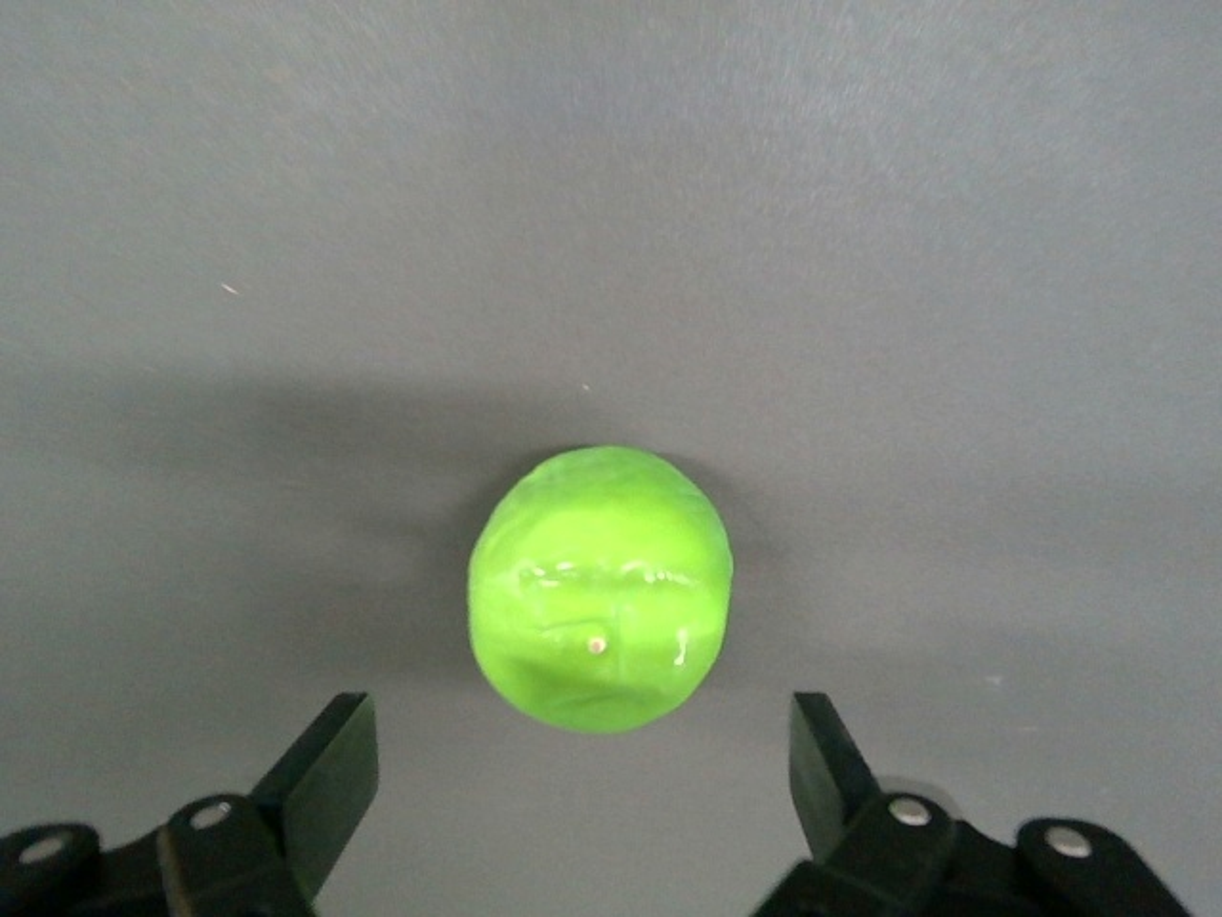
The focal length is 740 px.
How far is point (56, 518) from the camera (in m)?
0.247
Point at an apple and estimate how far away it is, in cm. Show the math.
Location: (602, 589)
Endpoints: (467, 582), (731, 596)
Size in pixels = √((731 - 467)² + (596 - 582)²) = 264 px
Real size ≈ 7.0 cm
Distance = focal length · real size / size in pixels = 740 · 7.0 / 264 = 19.6 cm
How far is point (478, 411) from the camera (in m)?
0.238
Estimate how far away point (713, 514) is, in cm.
20.7
